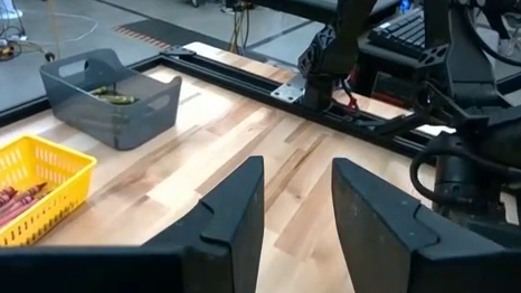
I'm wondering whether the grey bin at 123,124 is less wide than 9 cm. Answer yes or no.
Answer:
No
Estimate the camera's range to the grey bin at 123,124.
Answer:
Estimated at 51.1 cm.
